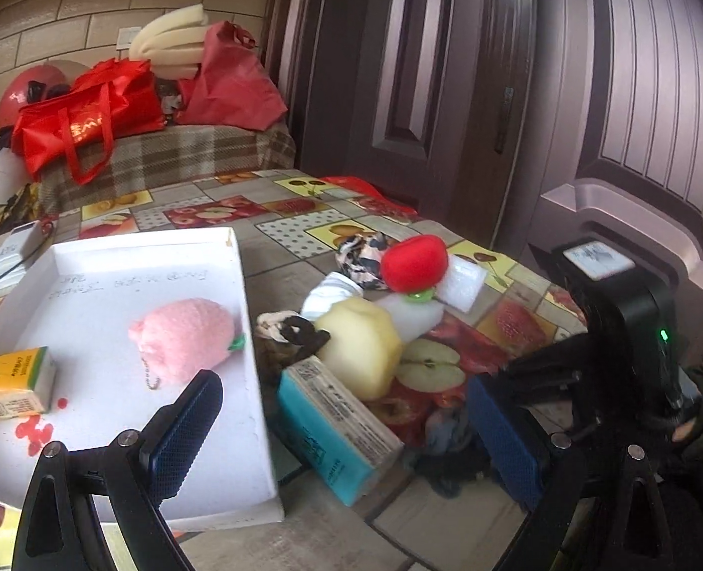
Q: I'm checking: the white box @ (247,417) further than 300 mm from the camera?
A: no
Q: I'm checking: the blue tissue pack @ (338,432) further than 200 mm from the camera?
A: no
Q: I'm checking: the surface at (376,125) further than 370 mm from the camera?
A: yes
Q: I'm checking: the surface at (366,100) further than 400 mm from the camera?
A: yes
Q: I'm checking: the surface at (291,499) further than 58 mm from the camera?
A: yes
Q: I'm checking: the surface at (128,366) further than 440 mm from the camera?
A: no
